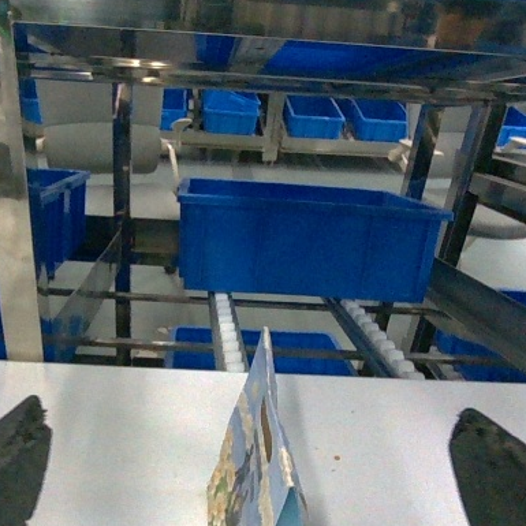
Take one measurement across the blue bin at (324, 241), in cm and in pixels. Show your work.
Physical span ≈ 44.0 cm
Edge pixels: (179, 233), (433, 247)
Span in pixels = √((433 - 179)² + (247 - 233)²) = 254 px
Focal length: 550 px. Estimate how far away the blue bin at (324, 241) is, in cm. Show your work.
Depth = focal length · physical span / span in pixels = 550 · 44.0 / 254 = 95.3 cm
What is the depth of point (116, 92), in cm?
109.3
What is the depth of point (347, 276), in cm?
96.9
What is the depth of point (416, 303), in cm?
108.9
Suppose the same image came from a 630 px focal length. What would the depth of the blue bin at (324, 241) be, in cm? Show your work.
Depth = focal length · physical span / span in pixels = 630 · 44.0 / 254 = 109.1 cm
